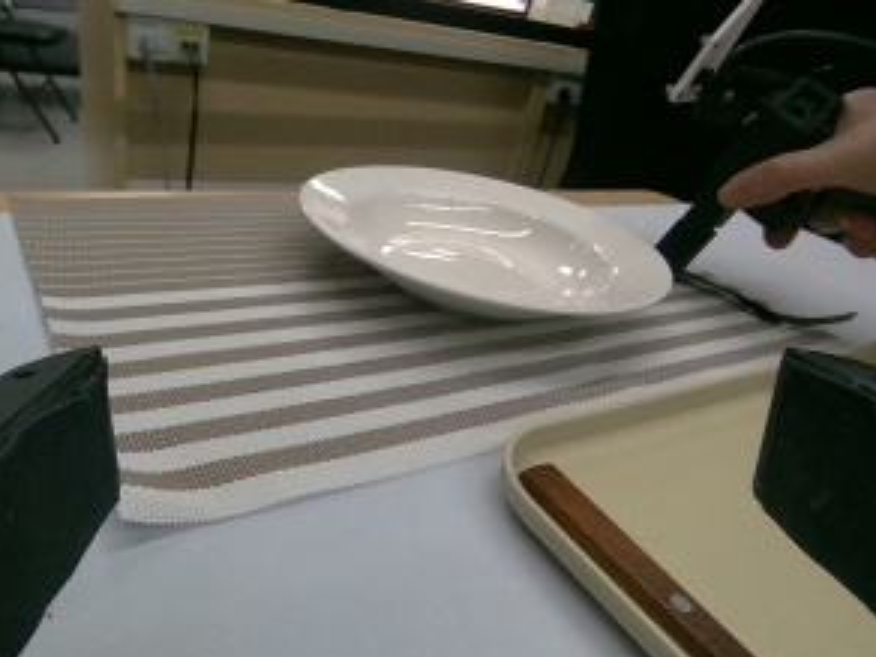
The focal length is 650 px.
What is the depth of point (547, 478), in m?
0.217
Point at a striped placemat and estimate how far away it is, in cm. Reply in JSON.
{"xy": [301, 382], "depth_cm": 26.6}
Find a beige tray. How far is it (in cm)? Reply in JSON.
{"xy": [658, 454], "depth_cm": 26.0}
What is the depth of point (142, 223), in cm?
38.3
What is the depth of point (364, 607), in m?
0.177
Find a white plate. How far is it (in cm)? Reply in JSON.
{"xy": [505, 253], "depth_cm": 42.2}
